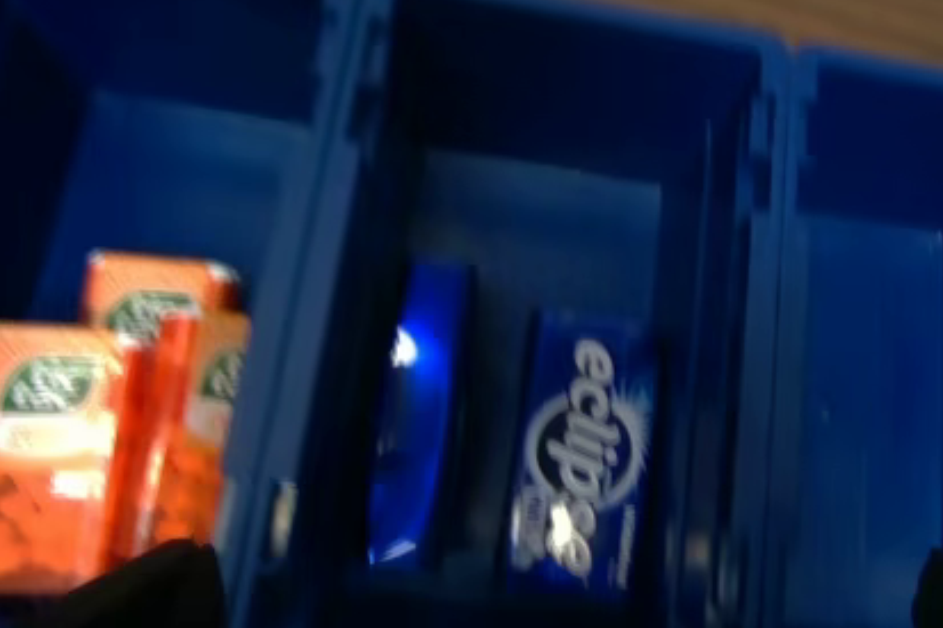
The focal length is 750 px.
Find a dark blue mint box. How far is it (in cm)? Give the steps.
Position in the image: (583, 457)
Opposite edges: (565, 590), (603, 321)
Size in pixels = √((603 - 565)² + (590 - 321)²) = 272 px
Actual size ≈ 7.4 cm
Distance from the camera = focal length × actual size / size in pixels = 750 × 7.4 / 272 = 20.4 cm
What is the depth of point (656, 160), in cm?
23.0
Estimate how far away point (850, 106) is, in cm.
19.2
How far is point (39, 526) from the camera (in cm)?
17.7
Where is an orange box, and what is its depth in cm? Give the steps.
Position in the image: (55, 371)
Opposite edges: (20, 593), (65, 327)
Size in pixels = √((65 - 20)² + (593 - 327)²) = 270 px
Actual size ≈ 6.4 cm
Distance from the camera = focal length × actual size / size in pixels = 750 × 6.4 / 270 = 17.8 cm
